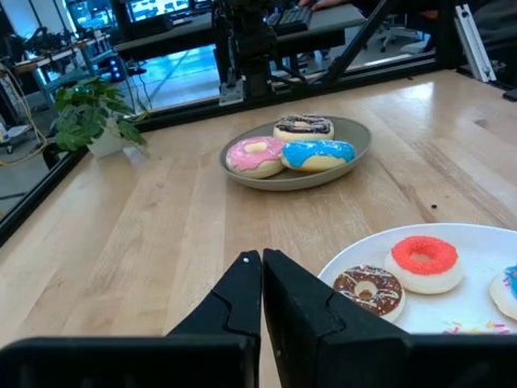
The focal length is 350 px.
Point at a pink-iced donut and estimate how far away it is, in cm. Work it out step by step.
Position in the image: (254, 155)
Edge pixels: (226, 158), (280, 156)
Span in pixels = sqrt((280 - 226)^2 + (158 - 156)^2) = 54 px
Physical span: about 7.0 cm
Depth = focal length * physical span / span in pixels = 350 * 7.0 / 54 = 45.4 cm
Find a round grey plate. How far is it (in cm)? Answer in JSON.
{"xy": [352, 133], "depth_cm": 46.1}
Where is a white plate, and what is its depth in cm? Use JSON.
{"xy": [491, 247], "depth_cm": 25.4}
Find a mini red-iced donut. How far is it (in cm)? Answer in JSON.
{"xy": [421, 260], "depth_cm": 24.8}
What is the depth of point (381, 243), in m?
0.27
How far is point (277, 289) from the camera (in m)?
0.08
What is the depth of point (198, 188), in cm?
46.5
